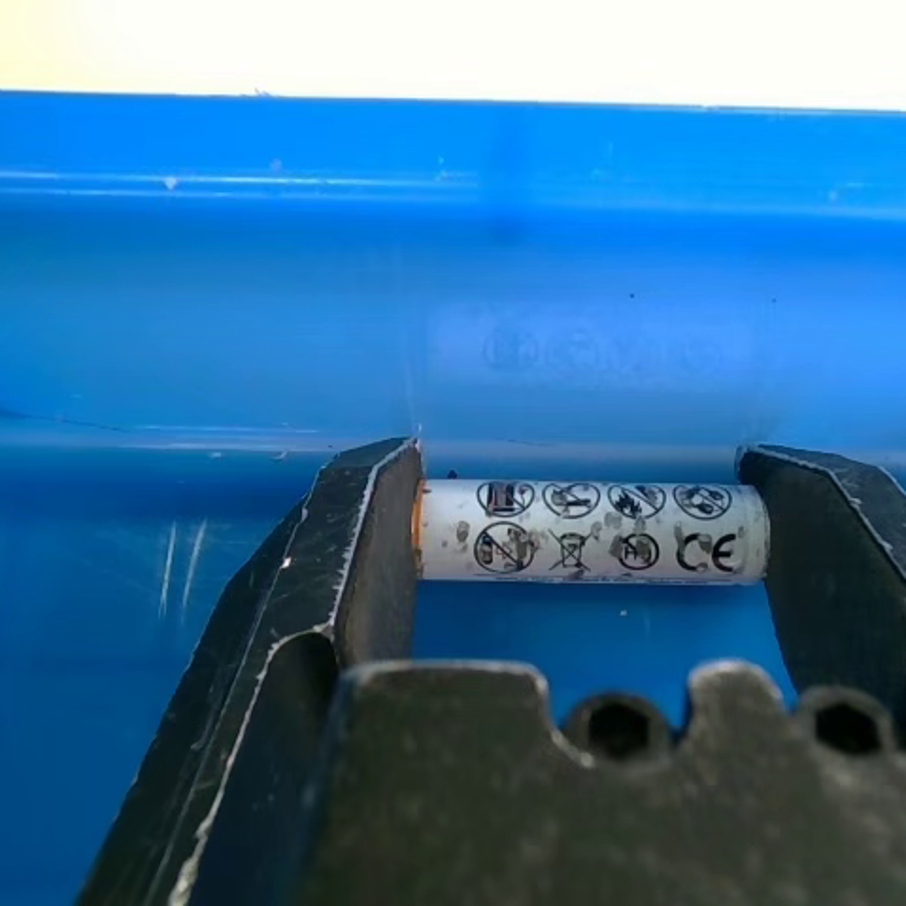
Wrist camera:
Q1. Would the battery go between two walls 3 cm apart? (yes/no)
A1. yes

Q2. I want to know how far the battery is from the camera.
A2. 9.4 cm

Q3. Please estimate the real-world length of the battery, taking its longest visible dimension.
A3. 4.4 cm

